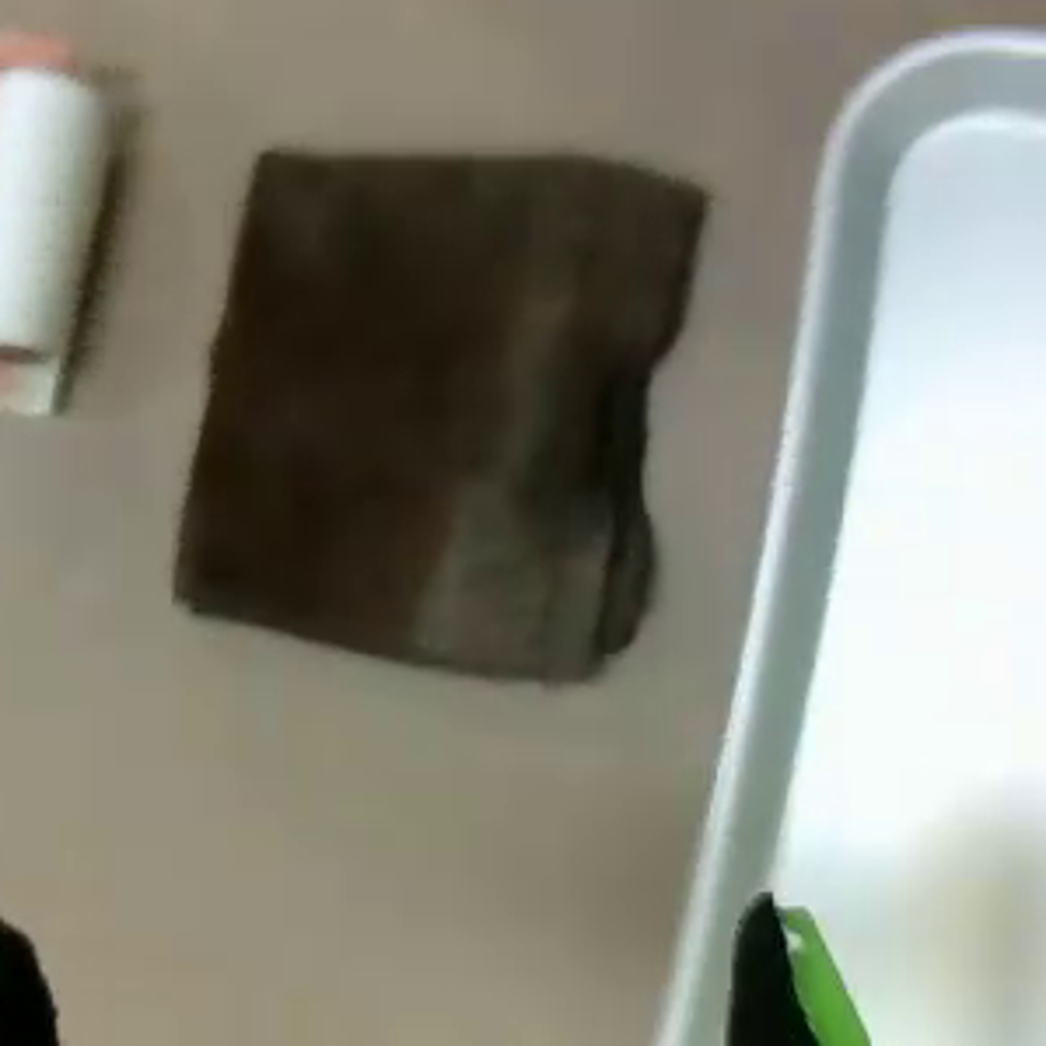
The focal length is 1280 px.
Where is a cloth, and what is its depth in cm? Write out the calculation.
Position in the image: (446, 404)
Endpoints: (400, 662), (473, 157)
Size in the image = sqrt((473 - 400)^2 + (662 - 157)^2) = 510 px
Actual size ≈ 16.4 cm
Depth = focal length * actual size / size in the image = 1280 * 16.4 / 510 = 41.2 cm
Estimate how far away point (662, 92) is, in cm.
37.9
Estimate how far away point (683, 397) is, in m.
0.369
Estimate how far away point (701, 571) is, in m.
0.363
